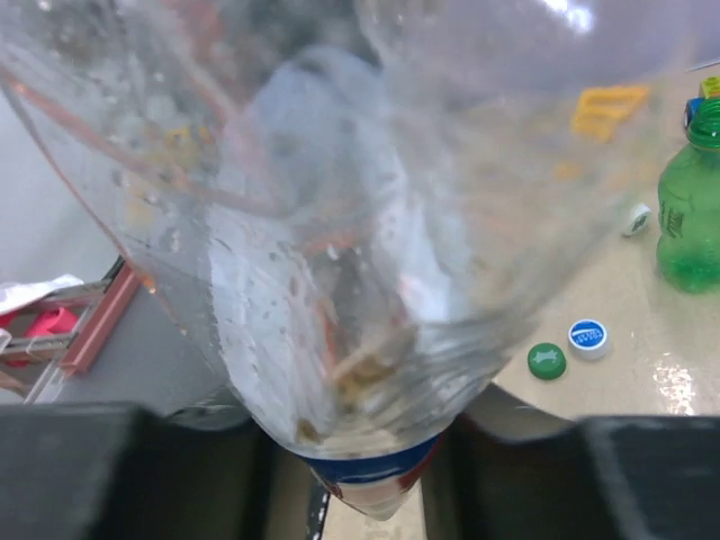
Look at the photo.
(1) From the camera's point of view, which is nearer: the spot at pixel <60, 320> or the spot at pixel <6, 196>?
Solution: Pretty sure it's the spot at pixel <60, 320>.
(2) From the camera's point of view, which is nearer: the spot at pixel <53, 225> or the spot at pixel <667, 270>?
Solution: Pretty sure it's the spot at pixel <667, 270>.
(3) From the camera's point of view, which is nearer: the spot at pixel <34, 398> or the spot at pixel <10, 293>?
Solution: Pretty sure it's the spot at pixel <34, 398>.
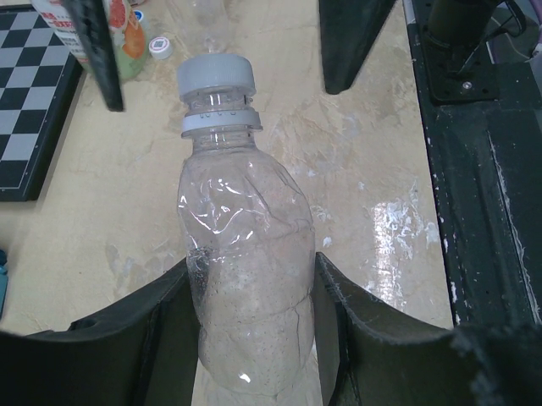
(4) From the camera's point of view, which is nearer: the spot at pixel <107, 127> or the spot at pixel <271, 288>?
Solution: Pretty sure it's the spot at pixel <271, 288>.
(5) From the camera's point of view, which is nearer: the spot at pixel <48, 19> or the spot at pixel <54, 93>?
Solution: Pretty sure it's the spot at pixel <48, 19>.
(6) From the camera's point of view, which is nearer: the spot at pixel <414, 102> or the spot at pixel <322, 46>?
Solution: Pretty sure it's the spot at pixel <322, 46>.
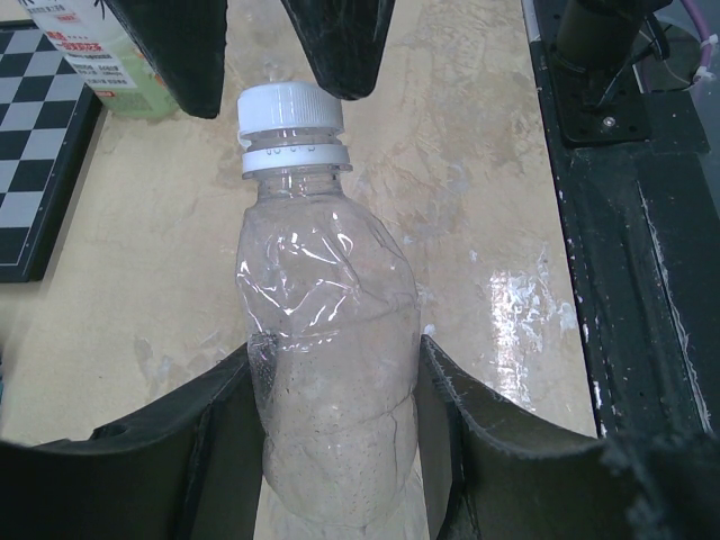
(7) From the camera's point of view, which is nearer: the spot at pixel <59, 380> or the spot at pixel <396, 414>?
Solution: Pretty sure it's the spot at pixel <396, 414>.
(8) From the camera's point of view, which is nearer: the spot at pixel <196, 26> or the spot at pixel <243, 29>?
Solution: Pretty sure it's the spot at pixel <196, 26>.
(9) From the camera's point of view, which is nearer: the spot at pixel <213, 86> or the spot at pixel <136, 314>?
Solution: Pretty sure it's the spot at pixel <213, 86>.
